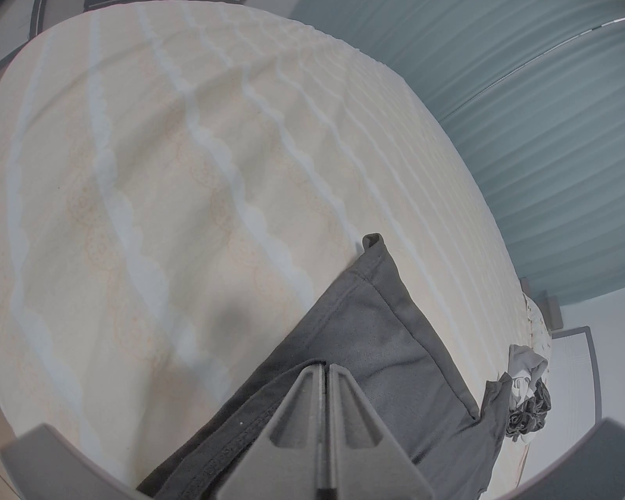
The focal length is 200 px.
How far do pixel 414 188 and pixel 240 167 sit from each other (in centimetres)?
28.4

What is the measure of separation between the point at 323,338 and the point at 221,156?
0.148 metres

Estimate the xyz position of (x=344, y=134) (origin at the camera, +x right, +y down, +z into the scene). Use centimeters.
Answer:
(4.1, -15.3, 24.6)

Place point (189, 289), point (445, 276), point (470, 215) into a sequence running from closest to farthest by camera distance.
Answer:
1. point (189, 289)
2. point (445, 276)
3. point (470, 215)

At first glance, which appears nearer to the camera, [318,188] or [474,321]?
[318,188]

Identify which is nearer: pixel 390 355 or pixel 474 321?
pixel 390 355

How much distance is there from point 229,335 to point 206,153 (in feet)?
0.410

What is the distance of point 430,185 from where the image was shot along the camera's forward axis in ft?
1.192

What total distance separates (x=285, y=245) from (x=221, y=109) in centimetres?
14.0

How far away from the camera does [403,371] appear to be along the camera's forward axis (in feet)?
0.505

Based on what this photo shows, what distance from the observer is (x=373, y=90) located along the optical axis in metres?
0.419

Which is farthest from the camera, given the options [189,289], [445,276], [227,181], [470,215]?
[470,215]

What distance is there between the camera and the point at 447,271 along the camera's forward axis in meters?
0.279

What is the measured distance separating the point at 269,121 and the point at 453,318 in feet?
1.109

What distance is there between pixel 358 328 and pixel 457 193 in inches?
22.33

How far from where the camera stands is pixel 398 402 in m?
0.140

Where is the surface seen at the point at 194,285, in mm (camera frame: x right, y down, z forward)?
(-66, 19, 103)

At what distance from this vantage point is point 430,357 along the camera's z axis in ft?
0.590

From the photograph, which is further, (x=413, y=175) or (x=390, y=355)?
(x=413, y=175)

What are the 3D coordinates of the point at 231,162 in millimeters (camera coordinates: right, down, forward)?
(-59, -65, 138)

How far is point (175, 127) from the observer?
125 millimetres

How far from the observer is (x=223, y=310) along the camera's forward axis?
0.354 feet

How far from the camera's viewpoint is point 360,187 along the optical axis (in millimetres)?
219
